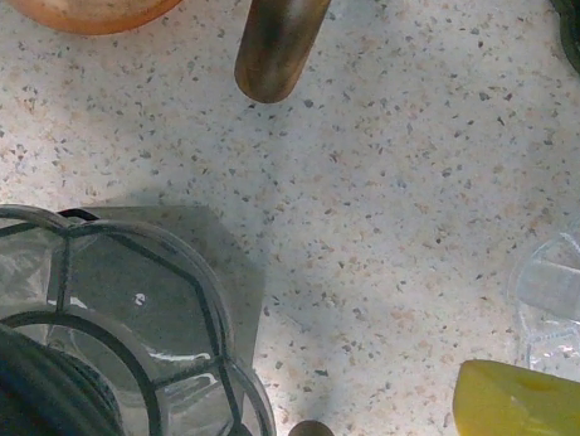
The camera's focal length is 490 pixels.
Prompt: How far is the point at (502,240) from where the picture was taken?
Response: 0.207 m

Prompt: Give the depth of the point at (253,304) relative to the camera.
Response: 0.205 m

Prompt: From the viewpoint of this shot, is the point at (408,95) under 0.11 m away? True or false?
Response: false

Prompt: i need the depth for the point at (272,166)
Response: 0.203 m

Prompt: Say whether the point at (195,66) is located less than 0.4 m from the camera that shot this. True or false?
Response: true

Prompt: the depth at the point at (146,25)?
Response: 0.199 m

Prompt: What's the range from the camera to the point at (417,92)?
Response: 0.204 m

